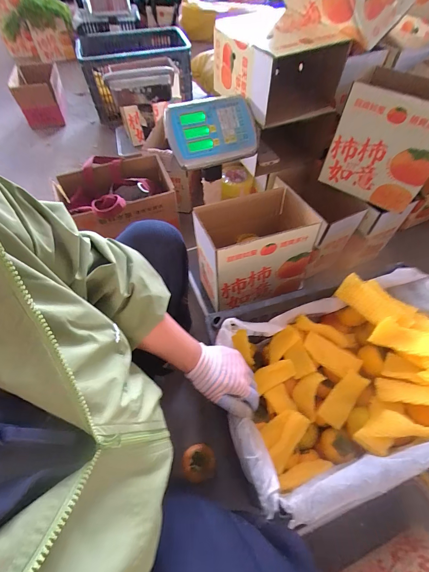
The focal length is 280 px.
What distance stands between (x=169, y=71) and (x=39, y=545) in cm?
101.0

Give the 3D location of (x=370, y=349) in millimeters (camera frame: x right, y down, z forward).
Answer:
(342, 139, 606)

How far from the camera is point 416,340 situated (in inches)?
20.65

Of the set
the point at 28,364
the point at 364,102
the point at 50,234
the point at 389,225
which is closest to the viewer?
the point at 28,364

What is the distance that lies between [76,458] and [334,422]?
544 mm

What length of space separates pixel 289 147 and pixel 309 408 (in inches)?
32.53

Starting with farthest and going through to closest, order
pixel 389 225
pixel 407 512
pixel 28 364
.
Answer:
pixel 389 225 → pixel 407 512 → pixel 28 364

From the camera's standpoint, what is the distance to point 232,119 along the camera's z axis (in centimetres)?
71.2

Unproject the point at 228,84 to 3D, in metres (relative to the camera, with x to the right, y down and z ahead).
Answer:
(0.041, -0.575, 0.790)

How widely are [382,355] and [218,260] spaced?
0.405 meters

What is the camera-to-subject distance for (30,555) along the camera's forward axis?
156mm

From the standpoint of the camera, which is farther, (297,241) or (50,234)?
(297,241)

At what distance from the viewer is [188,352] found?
43.4 centimetres

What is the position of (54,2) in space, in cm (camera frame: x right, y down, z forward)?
(-91.2, -161.8, 157.7)

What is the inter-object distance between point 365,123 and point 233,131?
1.118 feet

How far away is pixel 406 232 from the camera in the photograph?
1.509 meters

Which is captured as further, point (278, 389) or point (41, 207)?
point (278, 389)

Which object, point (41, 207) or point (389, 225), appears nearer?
point (41, 207)

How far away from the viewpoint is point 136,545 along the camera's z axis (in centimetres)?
22.9

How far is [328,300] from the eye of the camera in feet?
2.014

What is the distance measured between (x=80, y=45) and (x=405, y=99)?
1.349 metres

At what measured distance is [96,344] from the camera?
26.6 cm

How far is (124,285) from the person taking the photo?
0.374m
